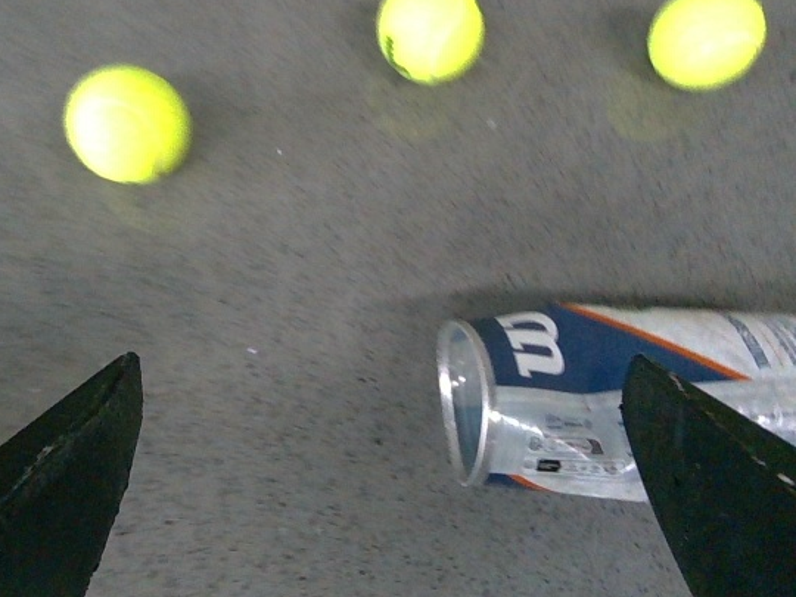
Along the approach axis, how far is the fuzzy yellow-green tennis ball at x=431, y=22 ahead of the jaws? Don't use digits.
thirty-one centimetres
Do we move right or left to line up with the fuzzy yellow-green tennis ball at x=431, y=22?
right
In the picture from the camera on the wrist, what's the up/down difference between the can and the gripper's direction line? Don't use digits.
ten centimetres down
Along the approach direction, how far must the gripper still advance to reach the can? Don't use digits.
eleven centimetres
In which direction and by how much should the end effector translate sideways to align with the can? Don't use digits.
eight centimetres right
